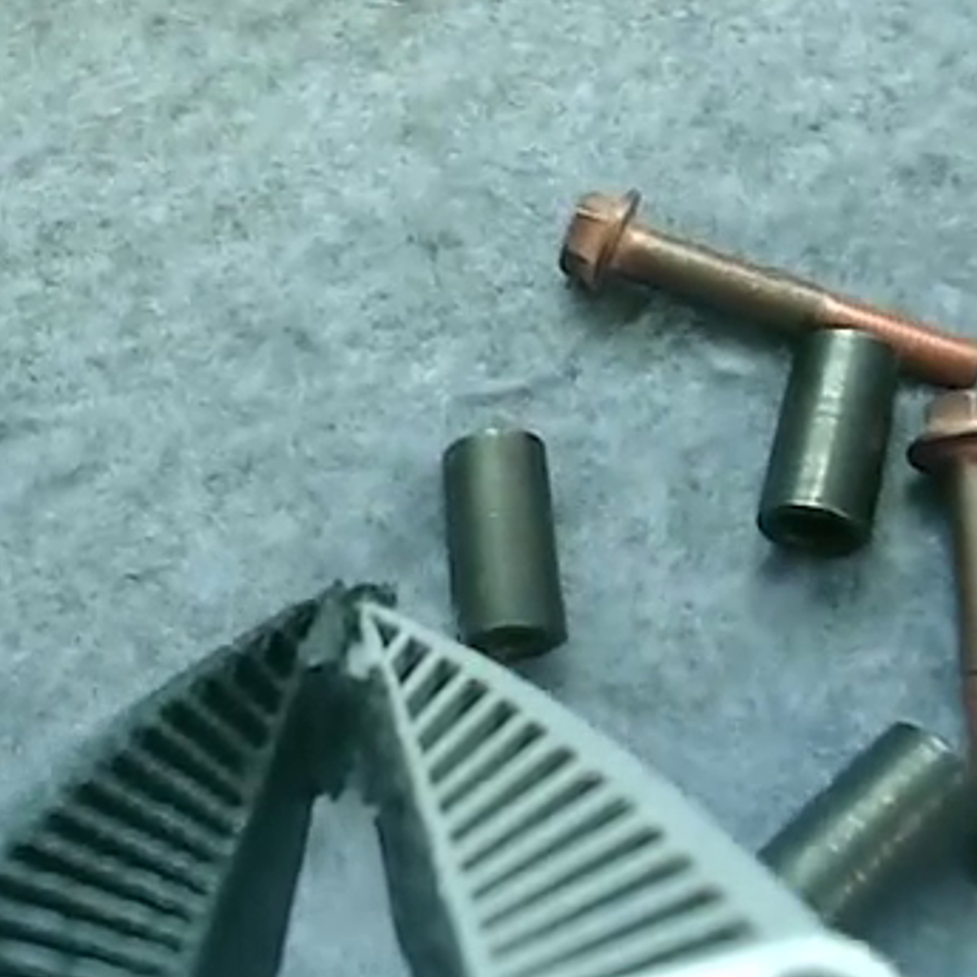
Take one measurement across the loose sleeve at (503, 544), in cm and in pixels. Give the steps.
True size ≈ 1.7 cm
Edge pixels: (448, 551), (556, 539)
Size in the image = sqrt((556 - 448)^2 + (551 - 539)^2) = 109 px
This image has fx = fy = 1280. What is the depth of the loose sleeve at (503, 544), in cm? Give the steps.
Depth = focal length * true size / size in the image = 1280 * 1.7 / 109 = 20.0 cm
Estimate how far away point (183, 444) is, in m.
0.233
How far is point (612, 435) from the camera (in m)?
0.226
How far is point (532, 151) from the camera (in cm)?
25.8
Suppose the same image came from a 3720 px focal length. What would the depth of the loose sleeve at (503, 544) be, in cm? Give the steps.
Depth = focal length * true size / size in the image = 3720 * 1.7 / 109 = 58.0 cm
